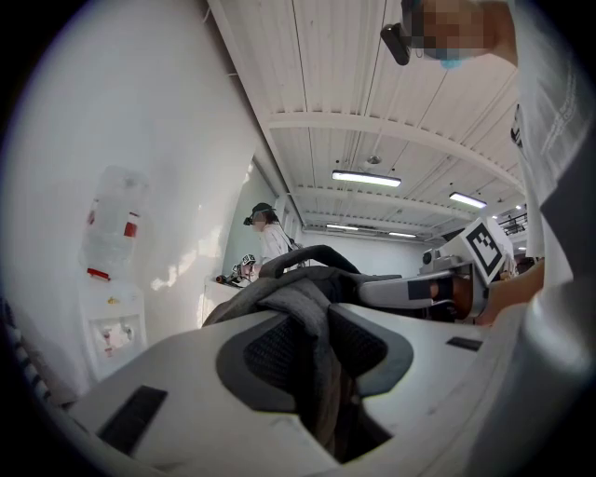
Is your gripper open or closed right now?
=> It's partly open, with dark fabric between its two fingers.
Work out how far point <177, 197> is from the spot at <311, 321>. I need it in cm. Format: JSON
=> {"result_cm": 118}
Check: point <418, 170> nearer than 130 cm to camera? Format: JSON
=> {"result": false}
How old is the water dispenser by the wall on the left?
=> I can't tell how old it is from this photo.
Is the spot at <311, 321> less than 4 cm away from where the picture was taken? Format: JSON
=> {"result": false}
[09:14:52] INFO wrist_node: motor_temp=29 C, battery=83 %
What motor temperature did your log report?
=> The log reported a motor temperature of 29 C.
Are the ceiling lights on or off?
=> They're on.
